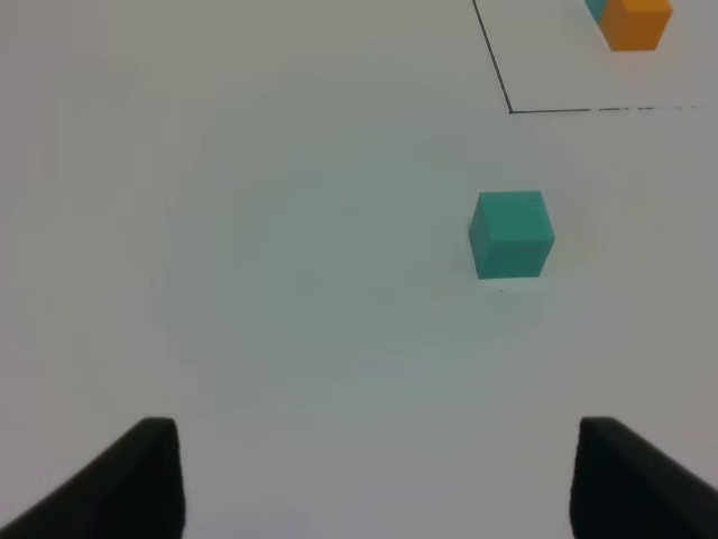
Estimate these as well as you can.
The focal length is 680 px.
Seen from the camera, the teal block at (513, 235) lies at a depth of 16.1 inches.
The spot at (527, 382) lies at a distance from the teal block at (513, 235) of about 3.4 inches.
The distance between the lens and the spot at (54, 213) is 17.5 inches.
Measured from the camera, the closer of the spot at (343, 422) and the spot at (608, 176) is the spot at (343, 422).
